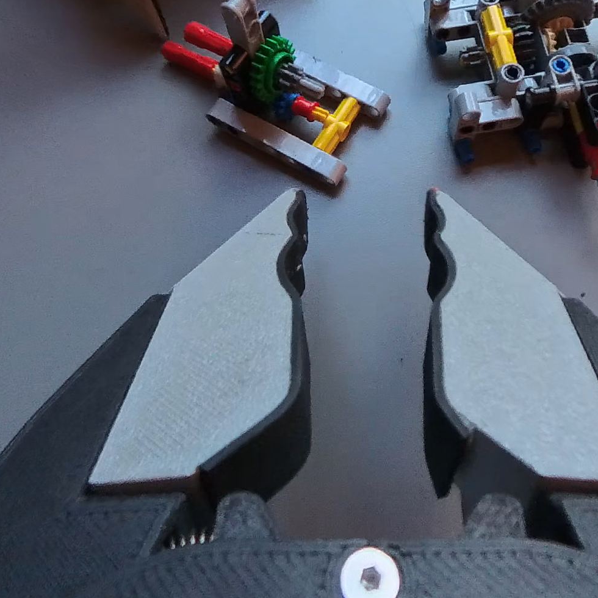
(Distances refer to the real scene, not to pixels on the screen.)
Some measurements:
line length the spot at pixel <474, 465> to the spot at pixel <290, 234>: 6 cm
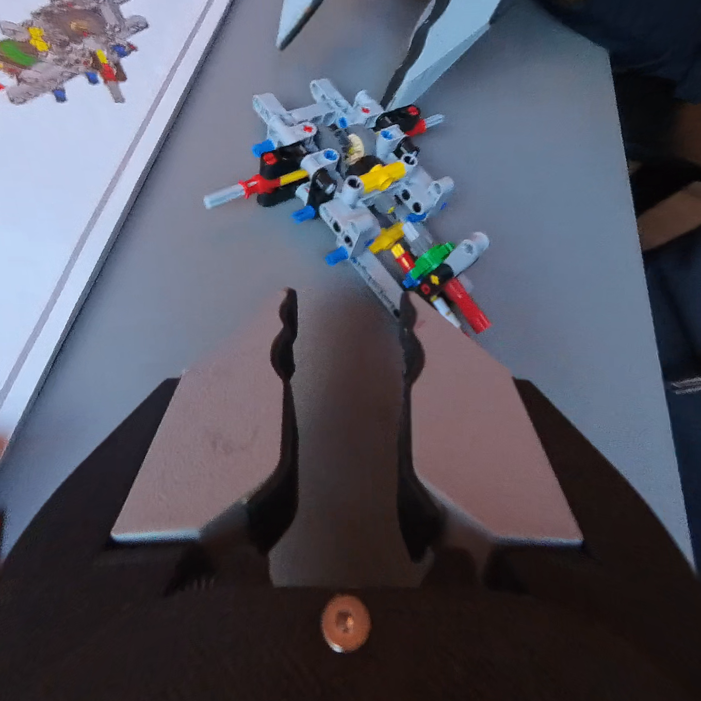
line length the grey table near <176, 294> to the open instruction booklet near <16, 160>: 7 cm
